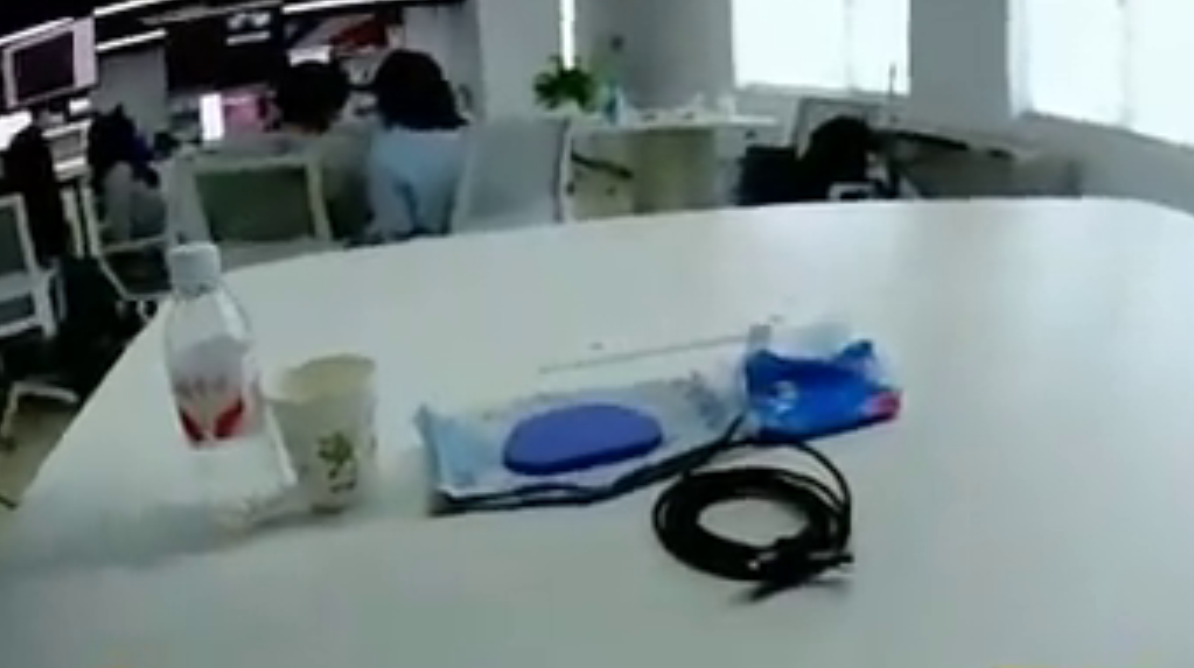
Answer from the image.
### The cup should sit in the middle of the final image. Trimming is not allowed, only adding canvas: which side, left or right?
Left

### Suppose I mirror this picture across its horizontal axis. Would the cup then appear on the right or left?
Left

